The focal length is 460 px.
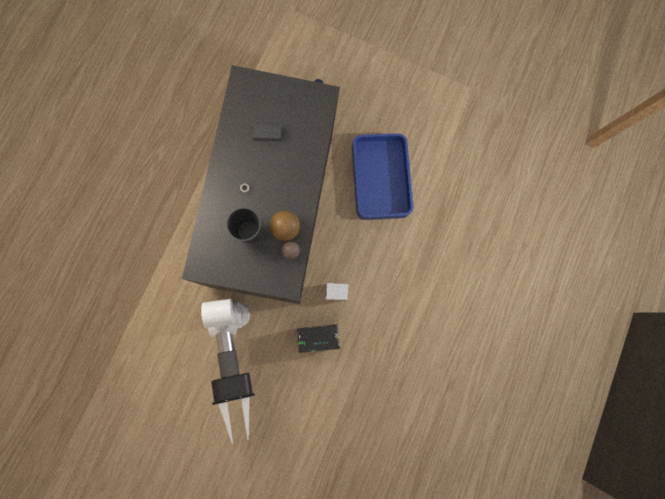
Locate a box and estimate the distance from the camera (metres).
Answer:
(336, 291), 1.306 metres

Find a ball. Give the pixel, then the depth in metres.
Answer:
(284, 225), 0.983 metres

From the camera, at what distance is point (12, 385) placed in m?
1.936

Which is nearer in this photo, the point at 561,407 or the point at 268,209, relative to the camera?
the point at 268,209

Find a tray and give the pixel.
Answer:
[381,176]

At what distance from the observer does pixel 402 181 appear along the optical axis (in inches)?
56.14

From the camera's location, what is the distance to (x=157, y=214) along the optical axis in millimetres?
2080

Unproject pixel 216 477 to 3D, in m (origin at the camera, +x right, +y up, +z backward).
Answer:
(-0.323, -0.635, -1.270)

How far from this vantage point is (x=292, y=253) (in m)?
1.004

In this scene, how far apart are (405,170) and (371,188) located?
11.8 centimetres

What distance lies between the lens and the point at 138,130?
2.131m

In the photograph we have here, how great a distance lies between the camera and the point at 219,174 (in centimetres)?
105.7

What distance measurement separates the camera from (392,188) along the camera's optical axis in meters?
1.421

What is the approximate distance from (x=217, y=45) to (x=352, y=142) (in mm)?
1219

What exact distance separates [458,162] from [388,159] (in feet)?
2.948

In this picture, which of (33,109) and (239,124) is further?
(33,109)

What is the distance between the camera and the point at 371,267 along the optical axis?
1.383 meters

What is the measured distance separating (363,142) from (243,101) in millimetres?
469

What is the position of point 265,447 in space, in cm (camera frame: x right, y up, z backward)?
(-18.9, -56.1, -128.9)

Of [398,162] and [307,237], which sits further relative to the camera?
[398,162]
